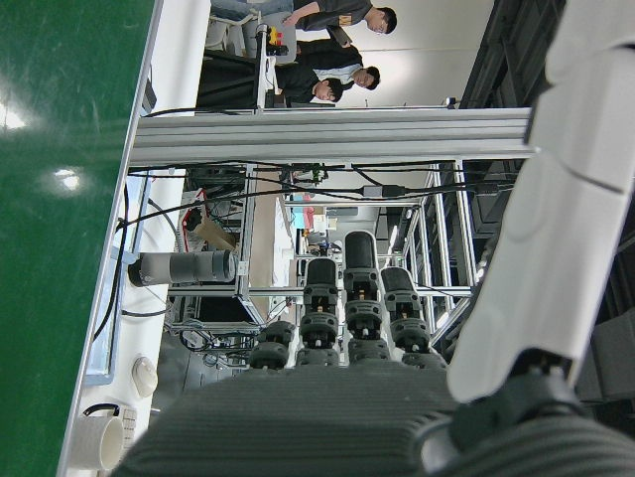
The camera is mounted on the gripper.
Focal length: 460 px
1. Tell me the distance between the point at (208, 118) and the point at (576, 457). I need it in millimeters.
That's roughly 599 millimeters.
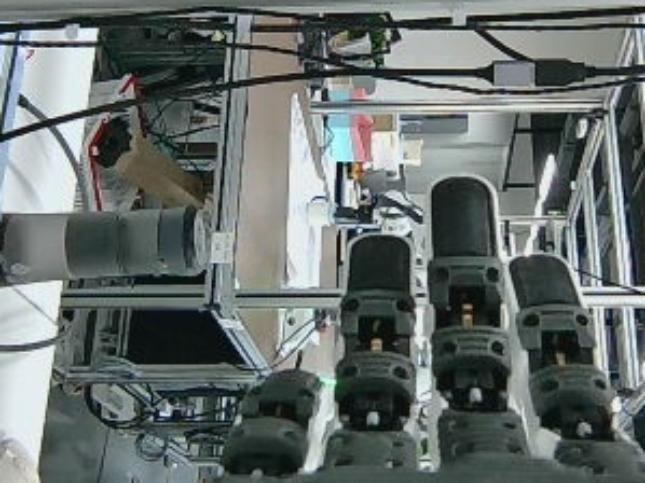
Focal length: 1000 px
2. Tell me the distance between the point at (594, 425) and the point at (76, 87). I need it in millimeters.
That's roughly 1166 millimeters.
